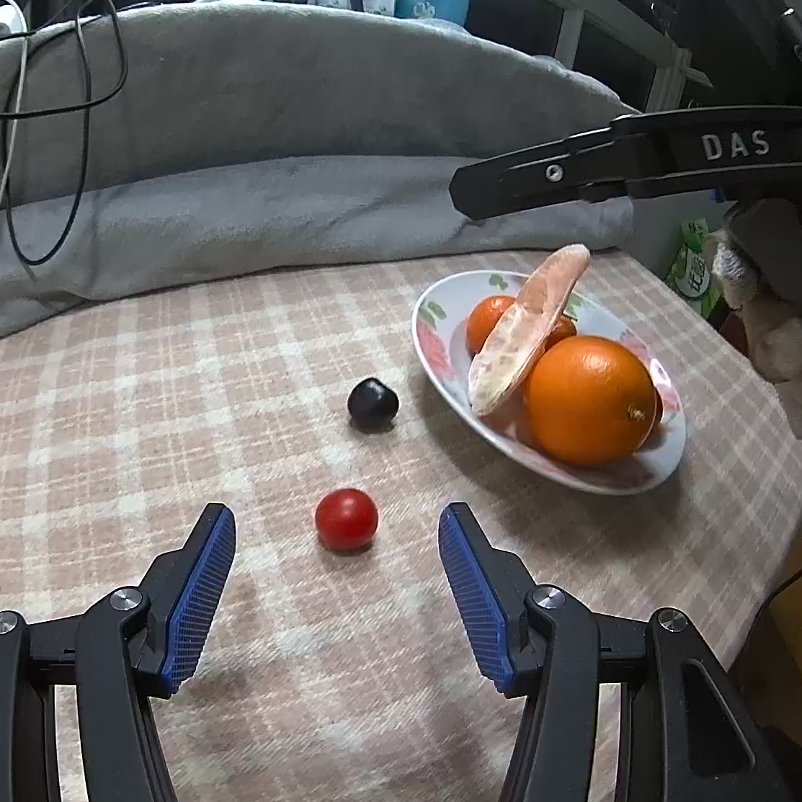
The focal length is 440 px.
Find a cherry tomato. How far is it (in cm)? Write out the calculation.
Position in the image: (346, 519)
Opposite edges: (346, 487), (346, 555)
Size in the image = 555 − 487 = 68 px
Actual size ≈ 2.7 cm
Distance from the camera = focal length × actual size / size in the image = 440 × 2.7 / 68 = 17.5 cm
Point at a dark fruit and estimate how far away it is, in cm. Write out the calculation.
Position in the image: (374, 403)
Opposite edges: (360, 431), (384, 383)
Size in the image = √((384 − 360)² + (431 − 383)²) = 54 px
Actual size ≈ 2.6 cm
Distance from the camera = focal length × actual size / size in the image = 440 × 2.6 / 54 = 21.2 cm
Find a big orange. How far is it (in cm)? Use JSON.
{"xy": [590, 400], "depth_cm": 16.5}
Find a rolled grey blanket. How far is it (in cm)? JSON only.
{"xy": [202, 236], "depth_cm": 27.0}
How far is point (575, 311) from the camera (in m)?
0.28
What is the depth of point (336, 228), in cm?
31.2
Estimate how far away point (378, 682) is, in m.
0.13
